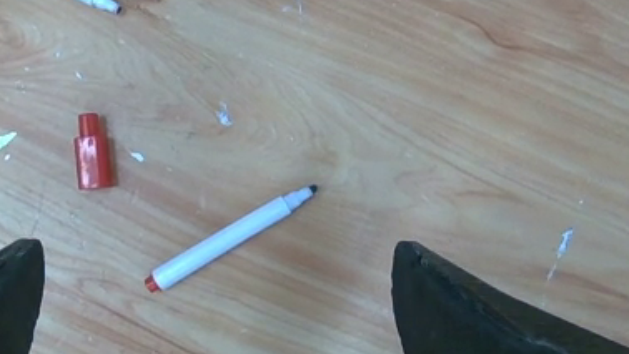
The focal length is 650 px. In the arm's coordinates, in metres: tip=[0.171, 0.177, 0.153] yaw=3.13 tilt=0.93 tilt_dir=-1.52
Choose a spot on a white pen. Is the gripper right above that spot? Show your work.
White pen: pixel (250, 225)
Spot straight below the gripper: (228, 234)
Error right in the picture ≈ 0.010 m
Error up in the picture ≈ 0.004 m
Picture right, in the arm's axes = (cos(yaw), sin(yaw)) = (cos(3.13), sin(3.13)) = (-1.000, 0.012)
Picture up, in the arm's axes = (-sin(yaw), cos(yaw)) = (-0.012, -1.000)
Move = error right * picture right + error up * picture up = 0.010 * (-1.000, 0.012) + 0.004 * (-0.012, -1.000) = (-0.010, -0.004) m
Target = tip + move = (0.171, 0.177) + (-0.010, -0.004) = (0.161, 0.173) m
Distance to move = sqrt((-0.010)^2 + (-0.004)^2) = 0.011 m
Lined up (within 0.02 m)? 0.011 < 0.02, so yes
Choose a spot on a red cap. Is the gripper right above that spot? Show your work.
Red cap: pixel (90, 145)
Spot straight below the gripper: (228, 234)
Error right in the picture ≈ -0.061 m
Error up in the picture ≈ 0.038 m
Picture right, in the arm's axes = (cos(yaw), sin(yaw)) = (cos(3.13), sin(3.13)) = (-1.000, 0.012)
Picture up, in the arm's axes = (-sin(yaw), cos(yaw)) = (-0.012, -1.000)
Move = error right * picture right + error up * picture up = -0.061 * (-1.000, 0.012) + 0.038 * (-0.012, -1.000) = (0.061, -0.039) m
Target = tip + move = (0.171, 0.177) + (0.061, -0.039) = (0.232, 0.138) m
Distance to move = sqrt(0.061^2 + (-0.039)^2) = 0.072 m
Lined up (within 0.02 m)? 0.072 >= 0.02, so no
